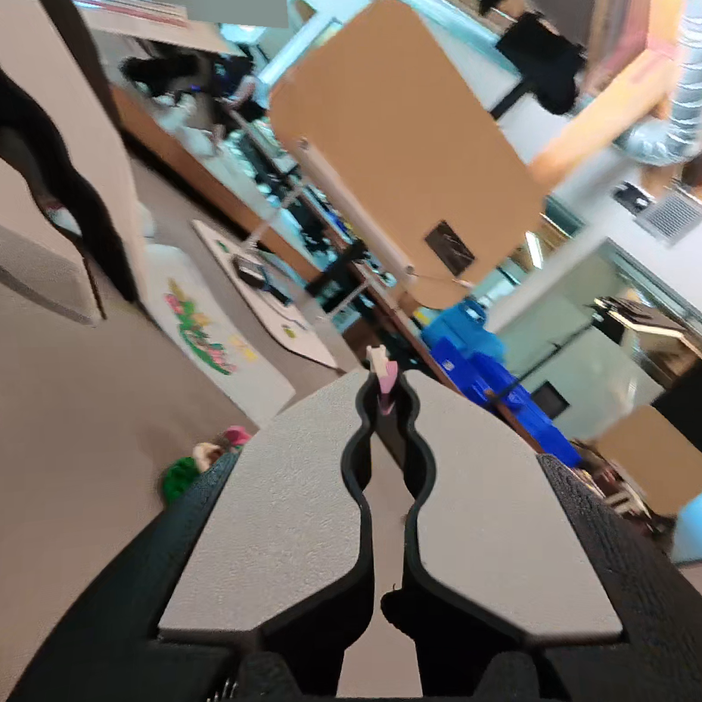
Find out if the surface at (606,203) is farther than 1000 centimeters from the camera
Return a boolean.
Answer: False
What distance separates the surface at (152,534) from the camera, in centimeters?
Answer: The surface at (152,534) sits about 8 centimeters away.
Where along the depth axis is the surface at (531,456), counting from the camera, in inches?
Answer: Approximately 4 inches.
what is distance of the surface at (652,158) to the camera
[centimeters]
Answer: 314 centimeters from the camera.
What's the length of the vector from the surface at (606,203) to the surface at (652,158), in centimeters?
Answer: About 97 centimeters.
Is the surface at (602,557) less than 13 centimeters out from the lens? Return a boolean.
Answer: True
